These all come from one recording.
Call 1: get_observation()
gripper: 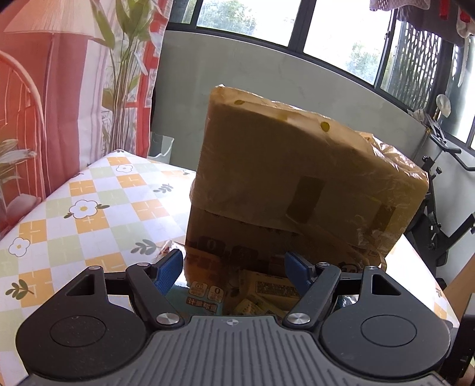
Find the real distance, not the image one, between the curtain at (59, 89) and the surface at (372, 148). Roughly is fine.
52 centimeters
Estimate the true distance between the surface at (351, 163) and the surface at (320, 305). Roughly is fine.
18 centimeters
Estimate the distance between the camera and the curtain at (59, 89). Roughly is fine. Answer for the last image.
29 centimeters
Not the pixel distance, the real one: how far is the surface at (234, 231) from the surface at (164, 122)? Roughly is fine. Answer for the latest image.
134 centimeters
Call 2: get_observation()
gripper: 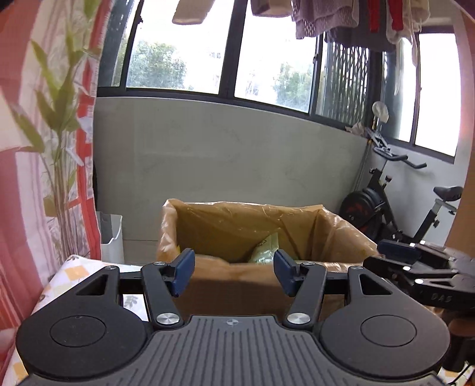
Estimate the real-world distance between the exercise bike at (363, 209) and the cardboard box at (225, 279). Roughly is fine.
167 centimeters
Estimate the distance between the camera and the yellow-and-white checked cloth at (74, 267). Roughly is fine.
43 centimeters
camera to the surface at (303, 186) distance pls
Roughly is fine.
172 centimeters
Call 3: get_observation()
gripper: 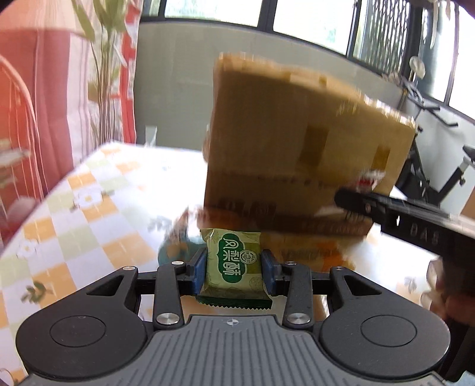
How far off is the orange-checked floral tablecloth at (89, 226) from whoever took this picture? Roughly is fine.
27 centimeters
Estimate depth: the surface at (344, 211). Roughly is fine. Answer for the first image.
23 centimeters
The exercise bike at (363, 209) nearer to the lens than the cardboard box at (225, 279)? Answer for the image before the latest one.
no
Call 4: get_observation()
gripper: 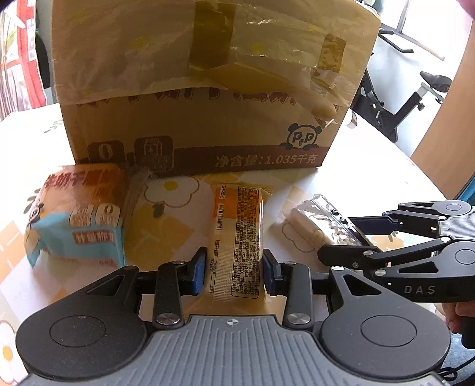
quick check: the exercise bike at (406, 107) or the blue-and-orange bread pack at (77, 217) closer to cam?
the blue-and-orange bread pack
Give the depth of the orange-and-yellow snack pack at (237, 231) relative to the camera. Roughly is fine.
15 centimeters
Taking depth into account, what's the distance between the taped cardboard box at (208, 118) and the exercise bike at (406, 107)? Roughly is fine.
141 centimeters
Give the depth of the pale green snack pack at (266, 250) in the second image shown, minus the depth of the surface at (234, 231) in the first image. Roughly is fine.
11 centimeters
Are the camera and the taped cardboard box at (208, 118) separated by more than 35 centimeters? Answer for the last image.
no
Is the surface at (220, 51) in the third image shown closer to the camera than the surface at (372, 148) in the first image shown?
no
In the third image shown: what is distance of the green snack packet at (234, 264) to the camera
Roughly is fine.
13 centimeters
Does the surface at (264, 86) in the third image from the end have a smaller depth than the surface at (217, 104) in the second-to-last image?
no
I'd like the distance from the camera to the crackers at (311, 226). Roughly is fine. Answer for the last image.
19 centimeters
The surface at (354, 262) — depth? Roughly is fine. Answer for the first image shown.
27 centimeters
